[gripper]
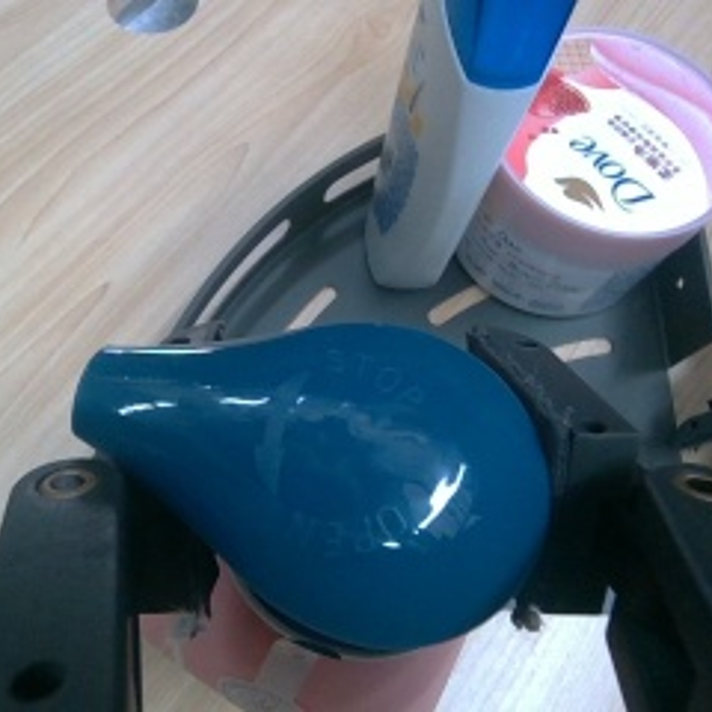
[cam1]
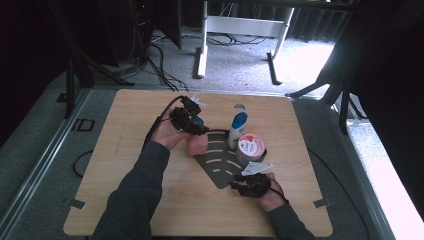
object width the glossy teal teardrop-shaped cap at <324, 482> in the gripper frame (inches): 2
